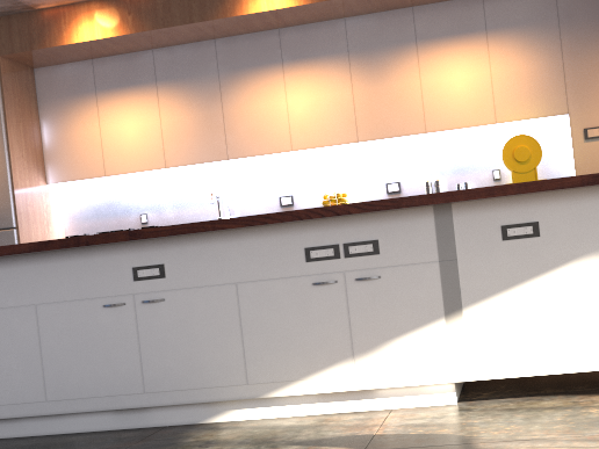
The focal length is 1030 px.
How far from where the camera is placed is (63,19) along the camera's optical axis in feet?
23.9

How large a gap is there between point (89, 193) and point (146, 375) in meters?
3.43

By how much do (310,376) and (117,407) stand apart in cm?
97

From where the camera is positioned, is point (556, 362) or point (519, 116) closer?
point (556, 362)

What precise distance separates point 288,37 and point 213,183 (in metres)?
1.24

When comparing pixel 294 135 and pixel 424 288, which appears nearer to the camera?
pixel 424 288

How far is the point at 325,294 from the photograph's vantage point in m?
4.75

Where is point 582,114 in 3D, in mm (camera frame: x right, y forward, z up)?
(1925, 7117, 748)

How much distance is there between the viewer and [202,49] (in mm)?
7660

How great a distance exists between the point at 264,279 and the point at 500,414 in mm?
1264

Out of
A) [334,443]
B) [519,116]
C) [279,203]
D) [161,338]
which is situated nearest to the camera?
[334,443]

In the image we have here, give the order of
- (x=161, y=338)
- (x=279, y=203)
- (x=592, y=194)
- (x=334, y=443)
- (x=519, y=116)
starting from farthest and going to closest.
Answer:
1. (x=279, y=203)
2. (x=519, y=116)
3. (x=161, y=338)
4. (x=592, y=194)
5. (x=334, y=443)

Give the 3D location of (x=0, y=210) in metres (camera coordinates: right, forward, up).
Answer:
(-2.14, 7.32, 0.10)

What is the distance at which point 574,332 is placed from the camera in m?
4.53

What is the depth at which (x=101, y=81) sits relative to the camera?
782cm

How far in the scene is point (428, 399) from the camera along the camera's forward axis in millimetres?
4706

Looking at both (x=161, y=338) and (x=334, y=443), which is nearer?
(x=334, y=443)

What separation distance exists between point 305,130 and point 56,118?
1.95 meters

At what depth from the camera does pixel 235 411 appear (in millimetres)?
4886

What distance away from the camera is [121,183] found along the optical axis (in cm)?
802

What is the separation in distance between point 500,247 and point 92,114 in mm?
4168

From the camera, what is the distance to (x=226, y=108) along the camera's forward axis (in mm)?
7618

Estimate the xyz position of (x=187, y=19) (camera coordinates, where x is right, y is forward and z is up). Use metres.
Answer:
(-0.77, 7.12, 1.41)
